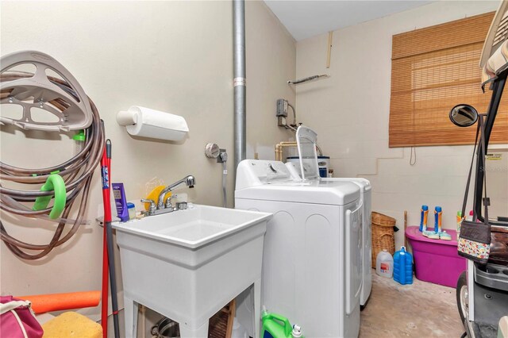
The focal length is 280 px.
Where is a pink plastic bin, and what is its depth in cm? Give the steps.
Pixel: (436, 258)
Endpoints: (406, 228), (457, 279)
Size in pixels = √((457 − 406)² + (279 − 228)²) = 72 px
Real size ≈ 61.7 cm
Depth = focal length × real size ÷ size in pixels = 280 × 61.7 ÷ 72 = 239.9 cm
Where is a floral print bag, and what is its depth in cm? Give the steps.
Pixel: (476, 228)
Endpoints: (475, 261), (481, 115)
Size in pixels = √((481 − 475)² + (261 − 115)²) = 146 px
Real size ≈ 70.8 cm
Depth = focal length × real size ÷ size in pixels = 280 × 70.8 ÷ 146 = 135.8 cm
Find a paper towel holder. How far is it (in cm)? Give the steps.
Pixel: (152, 124)
Endpoints: (117, 117), (188, 131)
Size in pixels = √((188 − 117)² + (131 − 117)²) = 72 px
Real size ≈ 36.4 cm
Depth = focal length × real size ÷ size in pixels = 280 × 36.4 ÷ 72 = 141.6 cm
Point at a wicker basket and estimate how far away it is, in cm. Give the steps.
Pixel: (382, 235)
Endpoints: (375, 268), (382, 214)
Size in pixels = √((382 − 375)² + (268 − 214)²) = 54 px
Real size ≈ 52.0 cm
Depth = focal length × real size ÷ size in pixels = 280 × 52.0 ÷ 54 = 269.6 cm
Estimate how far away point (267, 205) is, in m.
1.629
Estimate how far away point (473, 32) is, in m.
2.505
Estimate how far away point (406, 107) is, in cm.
280.1
